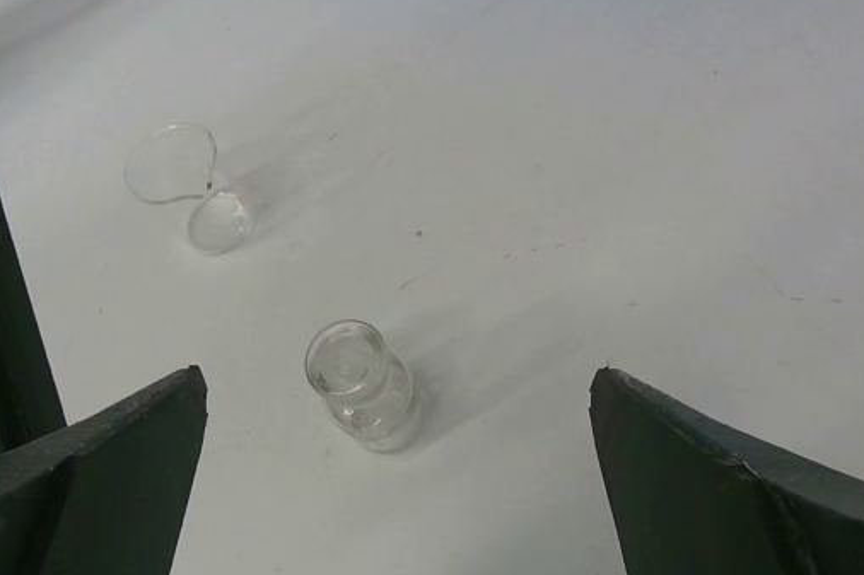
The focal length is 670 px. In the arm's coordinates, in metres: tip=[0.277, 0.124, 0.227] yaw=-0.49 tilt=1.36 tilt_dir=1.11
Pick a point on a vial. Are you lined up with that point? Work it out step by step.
Vial: at (362, 381)
Going straight down, the gripper lands at: (468, 531)
Error right in the image: about -0.037 m
Error up in the image: about 0.050 m
Image right, in the arm's axes = (cos(yaw), sin(yaw)) = (cos(-0.49), sin(-0.49)) = (0.882, -0.471)
Image up, in the arm's axes = (-sin(yaw), cos(yaw)) = (0.471, 0.882)
Move = error right * image right + error up * image up = -0.037 * (0.882, -0.471) + 0.050 * (0.471, 0.882) = (-0.009, 0.062) m
New position = tip + move = (0.277, 0.124) + (-0.009, 0.062) = (0.268, 0.186) m
Distance to move = sqrt((-0.009)^2 + 0.062^2) = 0.063 m
Lined up (within 0.02 m)? 0.063 >= 0.02, so no
